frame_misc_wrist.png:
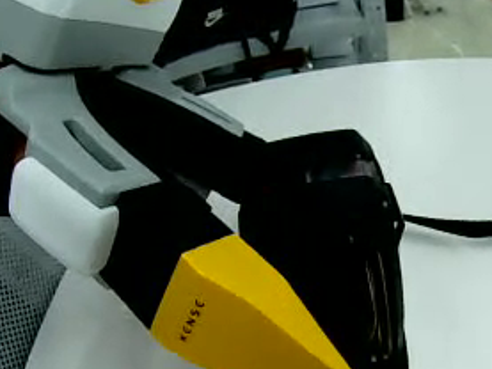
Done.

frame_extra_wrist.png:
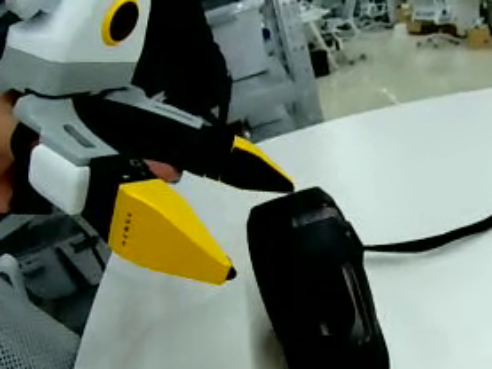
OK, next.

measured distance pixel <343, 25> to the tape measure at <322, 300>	5285 millimetres.
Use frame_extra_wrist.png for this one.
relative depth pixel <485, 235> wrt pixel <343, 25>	-4541 millimetres.
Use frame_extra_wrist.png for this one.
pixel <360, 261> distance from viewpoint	146 millimetres.
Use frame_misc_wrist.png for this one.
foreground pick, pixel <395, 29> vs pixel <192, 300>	Pixel <192, 300>.
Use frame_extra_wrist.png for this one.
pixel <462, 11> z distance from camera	3653 millimetres.
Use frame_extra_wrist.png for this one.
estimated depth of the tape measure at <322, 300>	139 millimetres.
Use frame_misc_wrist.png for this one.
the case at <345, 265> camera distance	92 millimetres.
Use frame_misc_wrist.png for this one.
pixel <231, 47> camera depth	885 millimetres.
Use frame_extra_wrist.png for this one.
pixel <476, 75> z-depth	2691 millimetres.
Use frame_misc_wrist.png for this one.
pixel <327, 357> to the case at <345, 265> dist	24 millimetres.
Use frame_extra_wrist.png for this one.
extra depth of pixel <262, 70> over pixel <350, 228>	989 millimetres.
